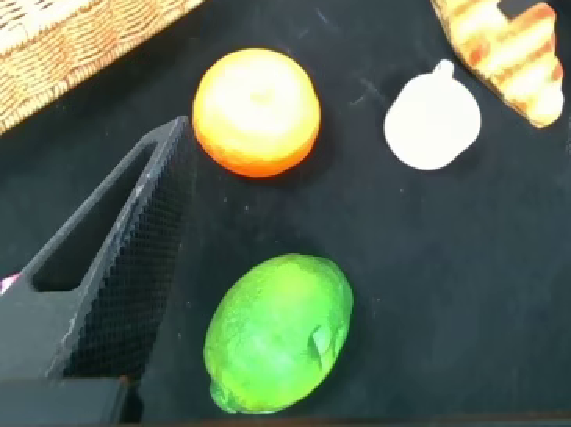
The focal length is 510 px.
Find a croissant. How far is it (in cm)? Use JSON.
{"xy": [504, 49], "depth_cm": 35.5}
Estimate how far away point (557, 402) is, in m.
0.297
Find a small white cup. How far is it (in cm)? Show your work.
Location: (432, 119)
Opposite edges: (389, 146), (472, 95)
Apparent size = sqrt((472 - 389)**2 + (146 - 95)**2) = 97 px
Actual size ~ 6.2 cm
Distance = focal length * actual size / apparent size = 510 * 6.2 / 97 = 32.6 cm
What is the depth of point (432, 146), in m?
0.319
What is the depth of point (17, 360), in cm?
6.5
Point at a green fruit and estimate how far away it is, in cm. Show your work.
Location: (279, 327)
Opposite edges: (218, 306), (333, 364)
Apparent size = sqrt((333 - 218)**2 + (364 - 306)**2) = 129 px
Actual size ~ 6.1 cm
Distance = focal length * actual size / apparent size = 510 * 6.1 / 129 = 24.1 cm
